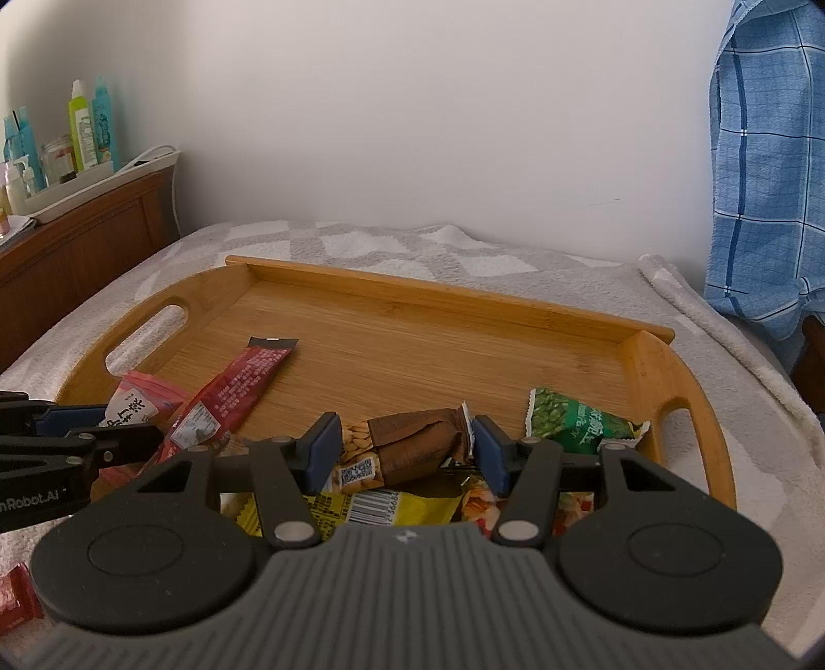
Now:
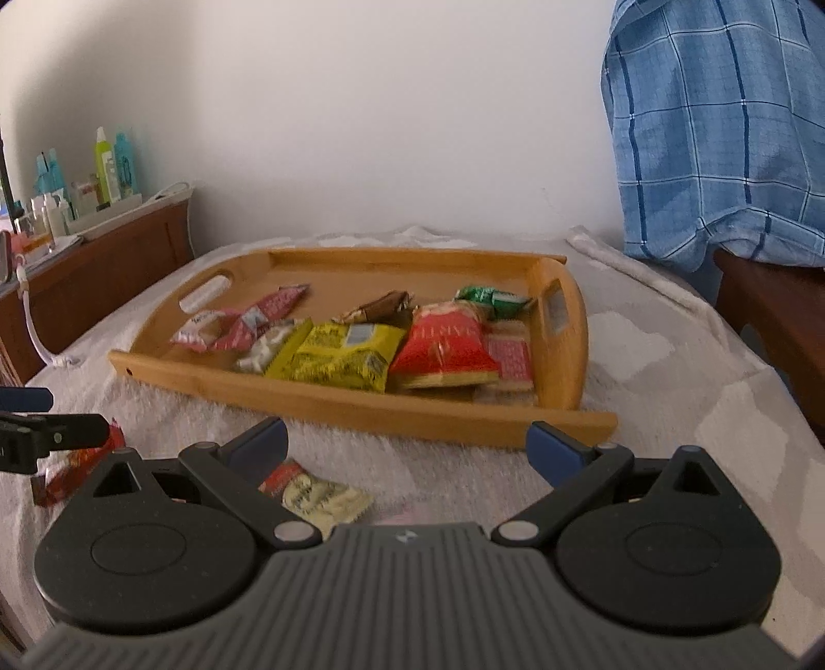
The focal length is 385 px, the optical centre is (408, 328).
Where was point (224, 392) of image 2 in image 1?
hidden
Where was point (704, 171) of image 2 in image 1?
[810, 218]
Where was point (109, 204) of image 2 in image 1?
[75, 174]
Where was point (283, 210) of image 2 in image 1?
[284, 187]
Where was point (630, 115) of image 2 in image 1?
[742, 130]
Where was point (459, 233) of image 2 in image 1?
[506, 240]
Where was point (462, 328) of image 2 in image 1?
hidden
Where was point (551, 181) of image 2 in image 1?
[629, 192]
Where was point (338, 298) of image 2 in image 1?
[337, 377]
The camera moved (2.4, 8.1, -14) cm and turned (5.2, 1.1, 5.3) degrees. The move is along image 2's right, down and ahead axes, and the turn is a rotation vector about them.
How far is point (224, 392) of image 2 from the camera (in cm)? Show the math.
Match in image 1: hidden, so can't triangulate
Depth by eye: about 23.0 cm
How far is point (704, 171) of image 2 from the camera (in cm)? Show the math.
Match in image 1: (810, 218)
Lens distortion: too large to triangulate
Depth by eye: about 39.7 cm
